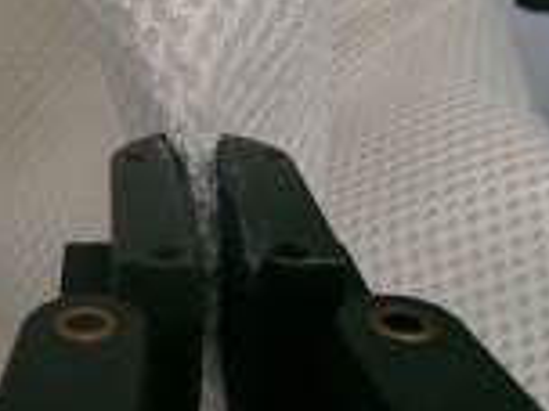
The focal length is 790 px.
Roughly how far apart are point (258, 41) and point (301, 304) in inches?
2.35

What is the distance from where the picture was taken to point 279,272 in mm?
81

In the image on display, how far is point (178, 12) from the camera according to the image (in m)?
0.114

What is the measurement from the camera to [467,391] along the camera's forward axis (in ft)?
0.226

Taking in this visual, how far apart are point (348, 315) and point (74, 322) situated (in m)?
0.026

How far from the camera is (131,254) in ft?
0.267

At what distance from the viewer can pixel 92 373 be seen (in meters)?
0.066

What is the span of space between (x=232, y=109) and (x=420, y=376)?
0.216 feet

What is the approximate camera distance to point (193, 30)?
116 mm

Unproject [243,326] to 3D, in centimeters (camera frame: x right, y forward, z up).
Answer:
(-0.4, 8.5, -1.3)

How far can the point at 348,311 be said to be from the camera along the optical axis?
3.12 inches

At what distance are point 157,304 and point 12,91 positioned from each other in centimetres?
11.8

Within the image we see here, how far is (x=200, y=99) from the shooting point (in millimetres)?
117

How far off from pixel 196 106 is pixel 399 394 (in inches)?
2.42

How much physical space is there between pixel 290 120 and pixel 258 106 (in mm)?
13

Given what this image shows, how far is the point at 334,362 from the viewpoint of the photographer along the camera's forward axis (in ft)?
0.254

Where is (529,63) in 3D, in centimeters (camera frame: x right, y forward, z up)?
(12.2, 41.9, 7.1)

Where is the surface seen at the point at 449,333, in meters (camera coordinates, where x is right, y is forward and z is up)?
(0.016, 0.078, -0.012)
